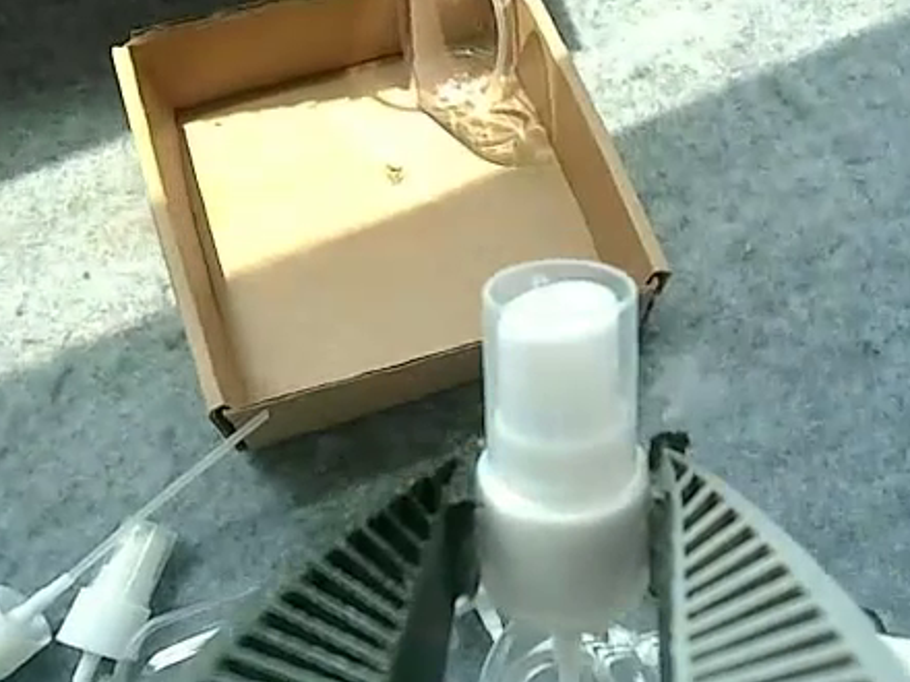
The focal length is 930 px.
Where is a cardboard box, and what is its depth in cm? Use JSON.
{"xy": [331, 228], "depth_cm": 35.3}
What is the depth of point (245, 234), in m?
0.350
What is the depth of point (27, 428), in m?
0.319
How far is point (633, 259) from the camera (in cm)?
32.0
